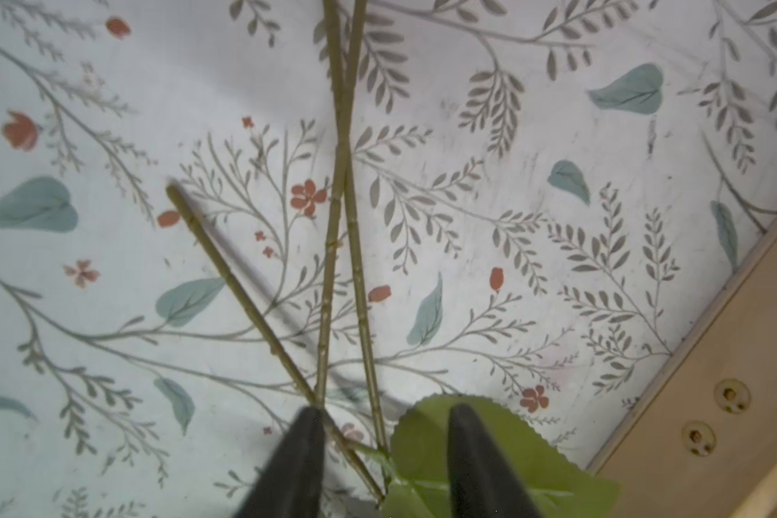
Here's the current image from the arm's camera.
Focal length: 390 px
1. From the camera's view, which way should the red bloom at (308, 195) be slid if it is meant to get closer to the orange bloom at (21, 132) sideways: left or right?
Left.
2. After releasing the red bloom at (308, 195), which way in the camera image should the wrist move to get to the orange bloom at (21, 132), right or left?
Left.
